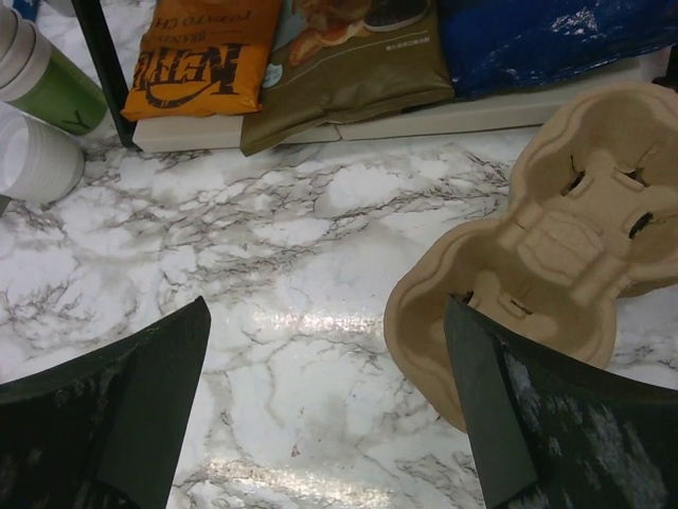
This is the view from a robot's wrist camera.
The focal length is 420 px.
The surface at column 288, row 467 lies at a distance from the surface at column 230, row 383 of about 3.4 inches.
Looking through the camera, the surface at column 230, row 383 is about 14.1 inches away.
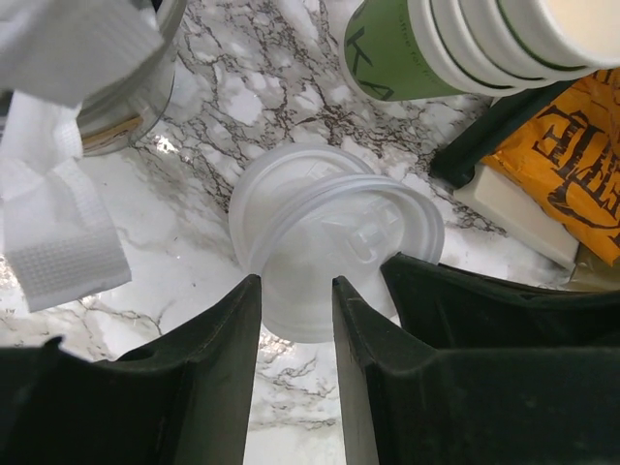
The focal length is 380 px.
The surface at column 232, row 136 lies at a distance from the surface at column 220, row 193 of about 1.5 inches.
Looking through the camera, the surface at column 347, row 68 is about 9.9 inches away.
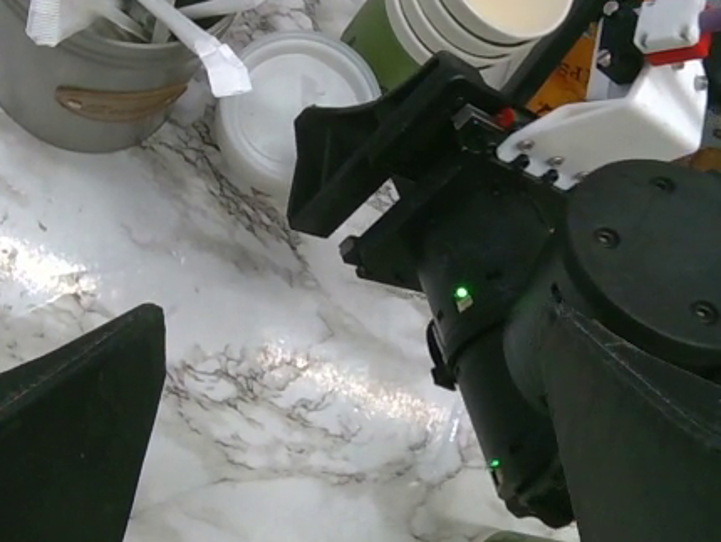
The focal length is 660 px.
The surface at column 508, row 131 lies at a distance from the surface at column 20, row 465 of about 7.7 inches.
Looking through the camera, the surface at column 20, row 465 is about 3.6 inches away.
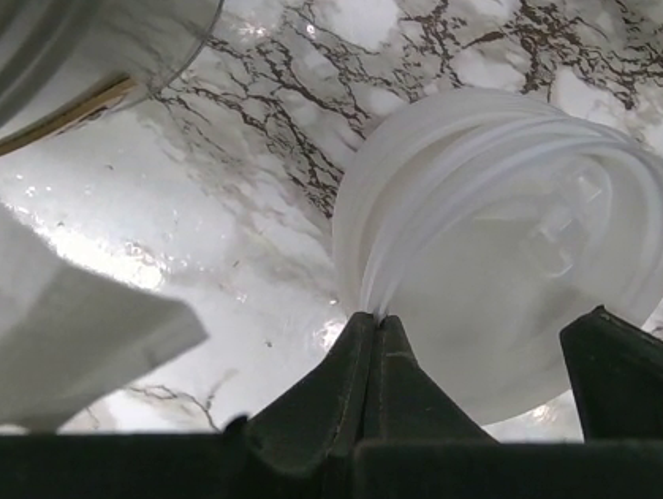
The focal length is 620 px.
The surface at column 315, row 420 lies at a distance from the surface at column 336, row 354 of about 1.2 inches.
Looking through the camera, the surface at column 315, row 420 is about 3.3 inches away.
